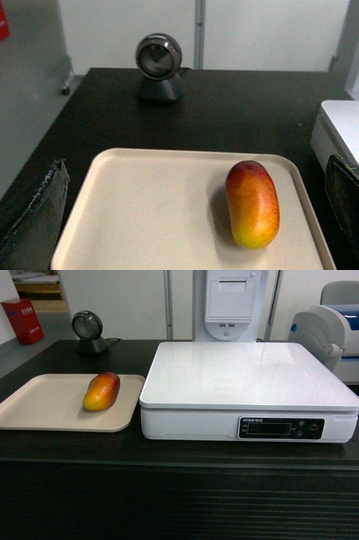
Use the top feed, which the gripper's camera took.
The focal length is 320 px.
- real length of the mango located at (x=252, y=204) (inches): 4.1
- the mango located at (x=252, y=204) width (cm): 5.8
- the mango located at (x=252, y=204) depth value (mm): 353
